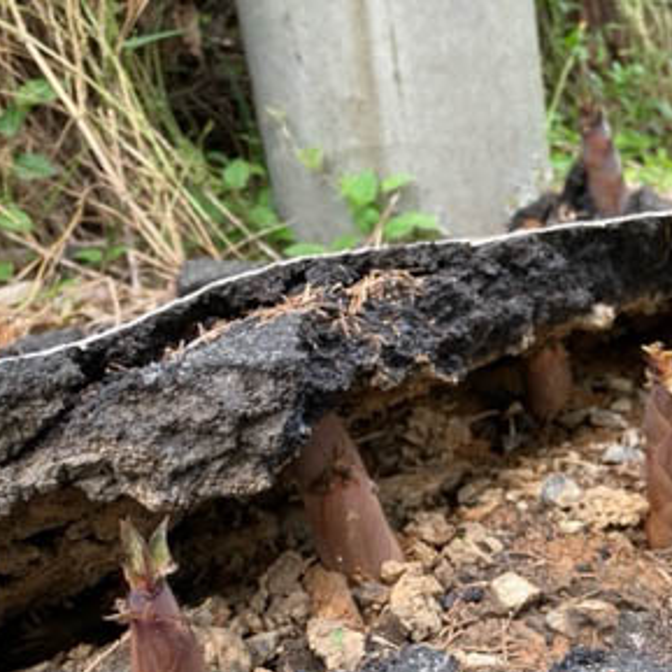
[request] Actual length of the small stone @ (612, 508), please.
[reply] 5.4 cm
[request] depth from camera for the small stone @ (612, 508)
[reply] 112.3 cm
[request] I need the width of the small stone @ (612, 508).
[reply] 3.0 cm
